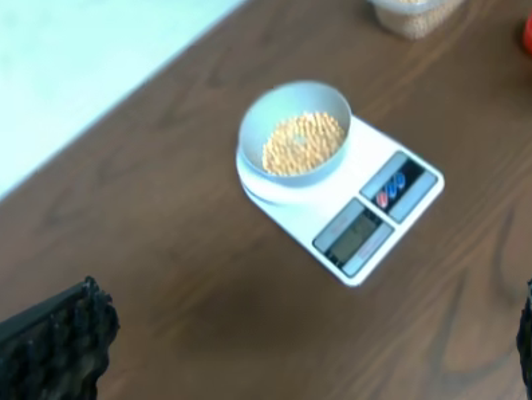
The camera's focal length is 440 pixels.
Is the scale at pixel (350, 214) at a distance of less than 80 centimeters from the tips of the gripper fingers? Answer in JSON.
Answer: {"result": true}
